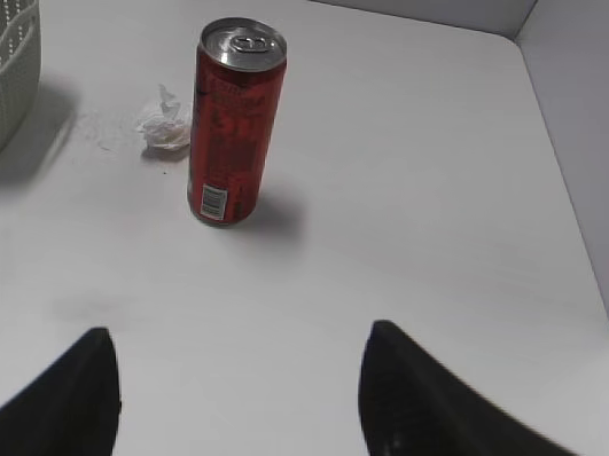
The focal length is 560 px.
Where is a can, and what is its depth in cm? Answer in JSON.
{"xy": [242, 52], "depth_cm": 33.9}
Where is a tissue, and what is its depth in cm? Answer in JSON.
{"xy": [163, 120], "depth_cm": 45.5}
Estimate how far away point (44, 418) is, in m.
0.08
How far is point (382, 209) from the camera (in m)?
0.48
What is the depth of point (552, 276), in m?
0.46
